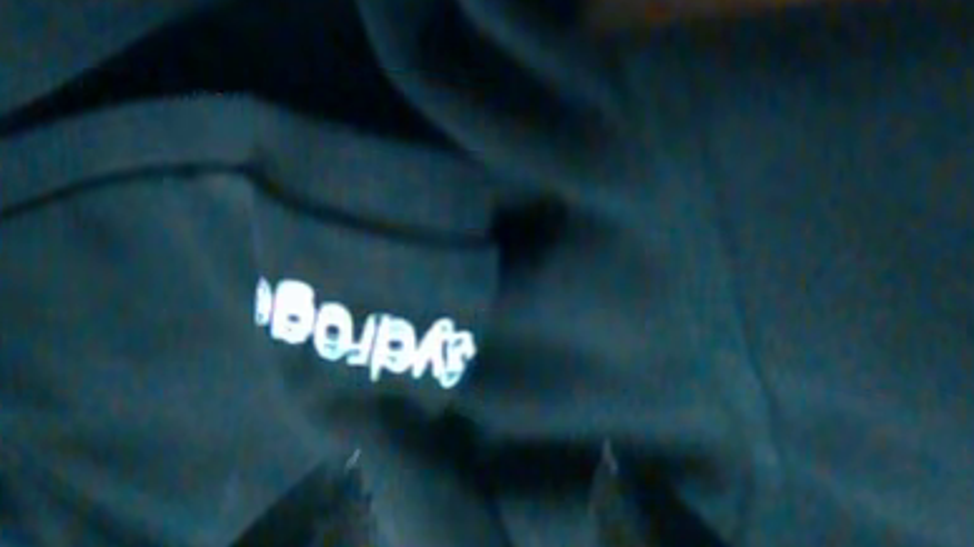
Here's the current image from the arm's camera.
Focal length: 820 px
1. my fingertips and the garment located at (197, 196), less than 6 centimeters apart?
nope
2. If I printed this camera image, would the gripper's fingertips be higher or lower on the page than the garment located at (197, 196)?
lower
